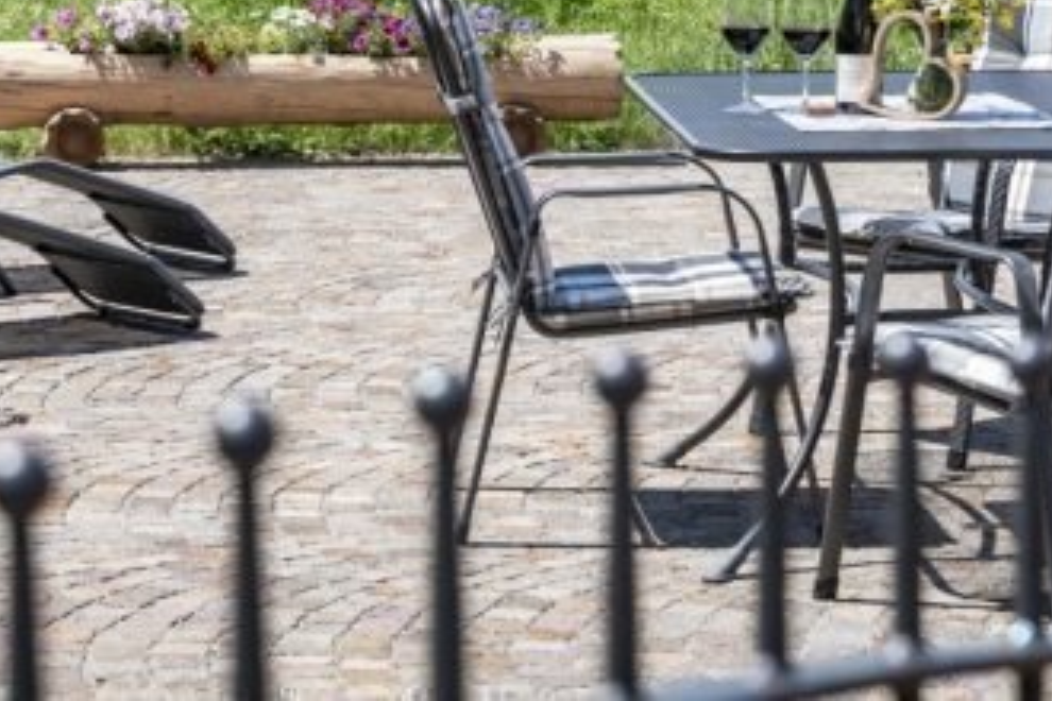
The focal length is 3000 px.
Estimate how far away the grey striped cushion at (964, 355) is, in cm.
535.5
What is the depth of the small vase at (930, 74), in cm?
662.1
